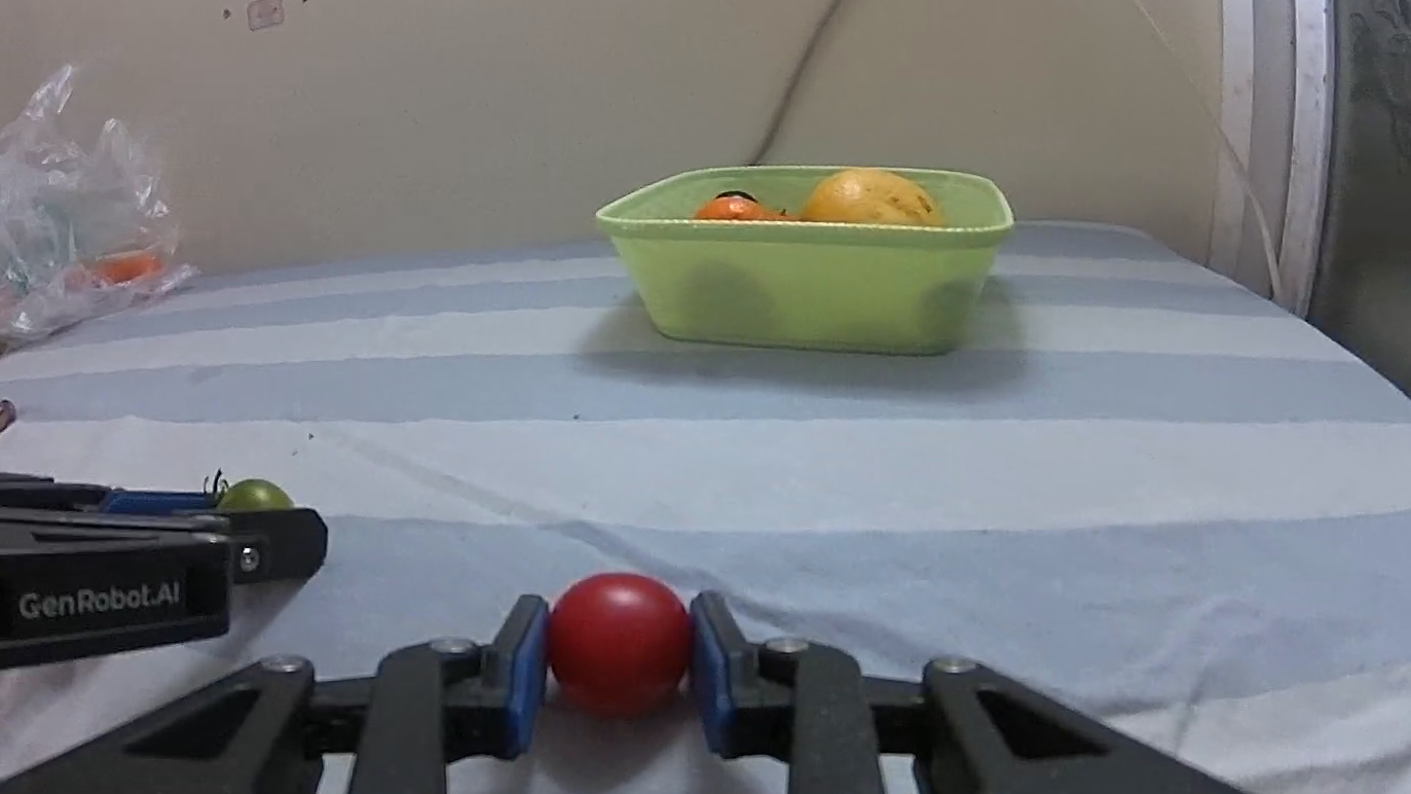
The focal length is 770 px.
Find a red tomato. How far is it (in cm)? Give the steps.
Position in the image: (618, 637)
Edges: (618, 573), (618, 717)
Span in pixels = 717 − 573 = 144 px
Real span ≈ 2.6 cm
Distance = focal length × real span / span in pixels = 770 × 2.6 / 144 = 13.9 cm
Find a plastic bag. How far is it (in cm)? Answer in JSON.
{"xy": [75, 233], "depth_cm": 53.8}
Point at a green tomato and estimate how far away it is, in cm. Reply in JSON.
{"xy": [252, 493], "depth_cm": 19.3}
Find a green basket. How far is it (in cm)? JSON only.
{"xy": [766, 284], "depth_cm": 28.6}
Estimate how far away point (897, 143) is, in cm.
48.7
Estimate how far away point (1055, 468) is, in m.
0.20
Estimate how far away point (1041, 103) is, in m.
0.45
